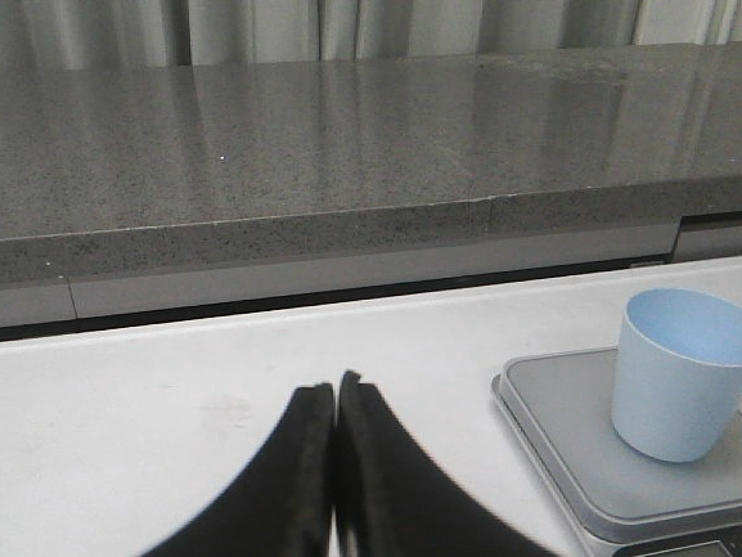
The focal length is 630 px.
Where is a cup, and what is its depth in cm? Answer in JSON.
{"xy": [680, 373], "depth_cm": 33.3}
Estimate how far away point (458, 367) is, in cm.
51.2
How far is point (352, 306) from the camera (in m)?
0.587
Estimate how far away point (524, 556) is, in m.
0.065
